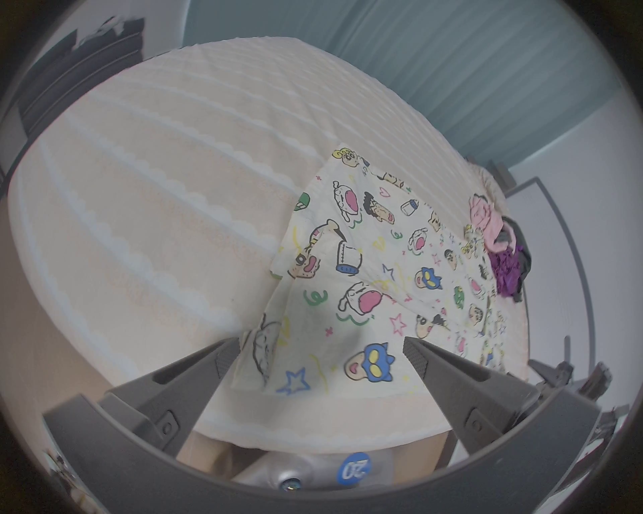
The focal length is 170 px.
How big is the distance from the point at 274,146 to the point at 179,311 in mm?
219

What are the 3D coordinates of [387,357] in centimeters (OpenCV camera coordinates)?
(6.6, 9.9, 15.0)

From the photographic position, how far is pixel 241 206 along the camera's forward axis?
0.159 meters

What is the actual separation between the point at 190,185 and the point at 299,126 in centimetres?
19.6

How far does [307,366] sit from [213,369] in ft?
0.252

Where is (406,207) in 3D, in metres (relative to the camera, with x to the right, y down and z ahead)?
(0.148, -0.085, 0.277)

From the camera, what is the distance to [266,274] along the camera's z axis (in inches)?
5.84

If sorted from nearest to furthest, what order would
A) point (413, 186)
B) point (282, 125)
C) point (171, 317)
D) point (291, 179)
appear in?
point (171, 317) → point (291, 179) → point (282, 125) → point (413, 186)

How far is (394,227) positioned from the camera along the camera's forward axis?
24.7 cm

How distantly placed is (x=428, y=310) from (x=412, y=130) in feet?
2.159

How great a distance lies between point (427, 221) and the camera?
11.25 inches

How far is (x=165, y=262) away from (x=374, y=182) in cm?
29.6

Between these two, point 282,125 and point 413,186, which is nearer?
point 282,125

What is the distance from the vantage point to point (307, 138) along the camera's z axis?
237 mm

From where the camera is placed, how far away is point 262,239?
0.519 ft

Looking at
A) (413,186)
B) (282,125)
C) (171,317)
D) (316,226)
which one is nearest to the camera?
(171,317)

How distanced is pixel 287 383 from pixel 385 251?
7.32 inches

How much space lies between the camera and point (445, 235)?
31.4 centimetres

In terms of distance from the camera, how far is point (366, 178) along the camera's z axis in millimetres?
259

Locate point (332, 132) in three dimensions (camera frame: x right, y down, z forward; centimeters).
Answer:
(2.2, -22.6, 27.2)

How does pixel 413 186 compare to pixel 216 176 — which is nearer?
pixel 216 176

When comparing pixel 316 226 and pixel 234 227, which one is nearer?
pixel 234 227

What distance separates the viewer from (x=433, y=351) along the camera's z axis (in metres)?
0.066
